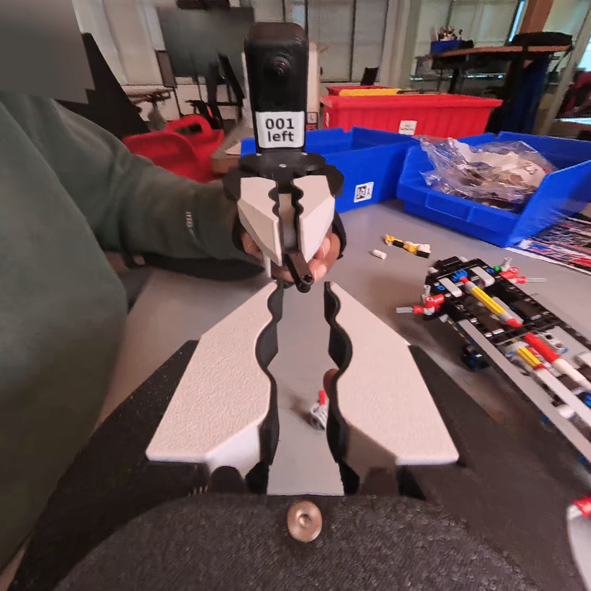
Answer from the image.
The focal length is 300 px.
Check: the counter near [374, 225] nearer than 87 centimetres to camera? Answer: yes
Estimate how far from the lens the black pin near [298, 269] is. (in cm) Answer: 15.0 centimetres
In this picture, how far from the camera is pixel [383, 380]? (in cm) Answer: 7.9 centimetres
Not the pixel distance, the real one: how far is the black pin near [298, 269] from the counter near [374, 225]? (in cm) Answer: 38.4 centimetres
What's the range from the camera to pixel [148, 431]? (in cm) Answer: 6.7 centimetres
Report the depth value at pixel [283, 30]. (in cm) Answer: 21.5 centimetres
Need to know the nearer one: pixel [78, 268] or pixel [48, 476]. Answer: pixel [48, 476]
